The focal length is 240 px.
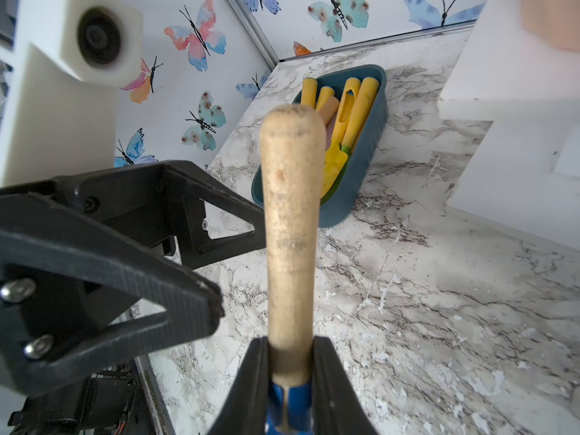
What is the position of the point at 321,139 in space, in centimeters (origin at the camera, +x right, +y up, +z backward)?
(0.9, 2.0, -6.6)

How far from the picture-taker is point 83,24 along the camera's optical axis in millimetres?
81

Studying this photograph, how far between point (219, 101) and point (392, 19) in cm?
45.3

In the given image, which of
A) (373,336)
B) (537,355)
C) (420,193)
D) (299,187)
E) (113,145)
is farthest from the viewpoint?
(420,193)

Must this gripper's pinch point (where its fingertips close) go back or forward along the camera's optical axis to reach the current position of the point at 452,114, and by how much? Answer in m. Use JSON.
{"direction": "forward", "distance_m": 0.066}

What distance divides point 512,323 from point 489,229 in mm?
84

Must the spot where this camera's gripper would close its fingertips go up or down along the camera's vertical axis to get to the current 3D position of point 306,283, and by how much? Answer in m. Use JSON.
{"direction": "up", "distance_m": 0.031}

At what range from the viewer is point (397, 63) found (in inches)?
16.94

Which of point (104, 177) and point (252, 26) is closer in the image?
point (104, 177)

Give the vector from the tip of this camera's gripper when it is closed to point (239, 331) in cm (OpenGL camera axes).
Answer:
(-7.3, -10.8, -26.7)

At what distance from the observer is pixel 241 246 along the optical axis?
14.9 centimetres

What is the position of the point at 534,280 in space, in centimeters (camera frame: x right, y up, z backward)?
(21.5, -5.2, -22.0)

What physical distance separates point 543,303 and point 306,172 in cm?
26.6

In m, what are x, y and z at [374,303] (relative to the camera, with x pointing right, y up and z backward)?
(0.096, -0.091, -0.280)

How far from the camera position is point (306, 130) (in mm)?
64

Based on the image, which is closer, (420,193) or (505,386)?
(505,386)

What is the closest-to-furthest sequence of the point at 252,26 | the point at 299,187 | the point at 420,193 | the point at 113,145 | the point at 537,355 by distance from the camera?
the point at 299,187 → the point at 113,145 → the point at 537,355 → the point at 420,193 → the point at 252,26

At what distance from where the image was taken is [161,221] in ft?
0.463

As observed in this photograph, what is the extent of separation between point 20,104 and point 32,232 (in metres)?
0.062

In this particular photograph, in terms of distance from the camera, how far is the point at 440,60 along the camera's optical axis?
15.13 inches

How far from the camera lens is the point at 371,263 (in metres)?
0.303

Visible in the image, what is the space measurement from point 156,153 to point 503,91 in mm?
674

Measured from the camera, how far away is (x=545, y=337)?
0.202 meters

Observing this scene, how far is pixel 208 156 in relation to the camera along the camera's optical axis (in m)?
0.712

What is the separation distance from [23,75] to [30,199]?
48 mm

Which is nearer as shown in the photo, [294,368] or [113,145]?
[294,368]

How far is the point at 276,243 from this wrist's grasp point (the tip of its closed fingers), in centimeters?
4.9
